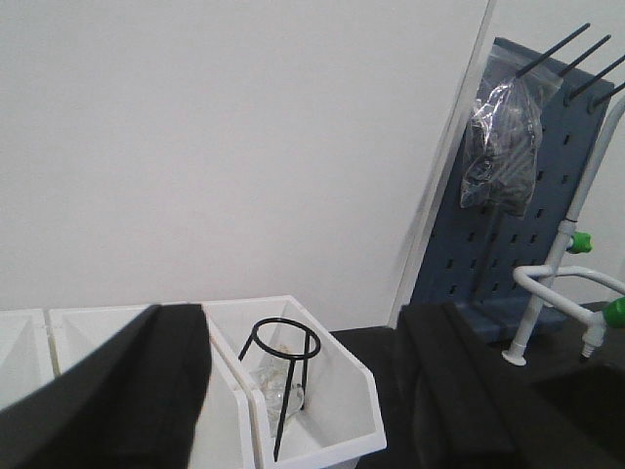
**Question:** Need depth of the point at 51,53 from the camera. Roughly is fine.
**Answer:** Depth: 19 in.

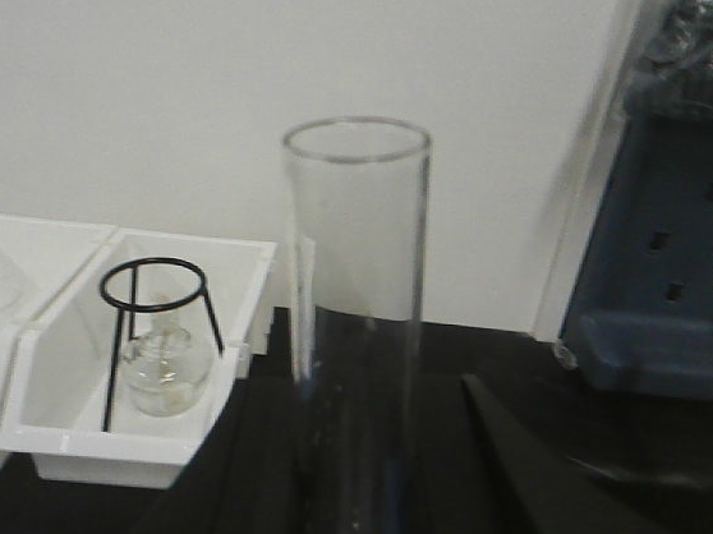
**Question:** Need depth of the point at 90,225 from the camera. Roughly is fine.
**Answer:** Depth: 24 in.

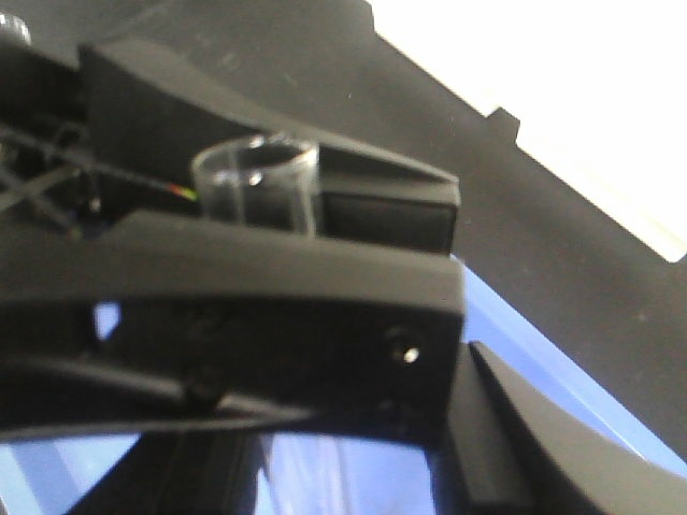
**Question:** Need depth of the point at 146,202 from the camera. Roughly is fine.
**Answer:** Depth: 4 in.

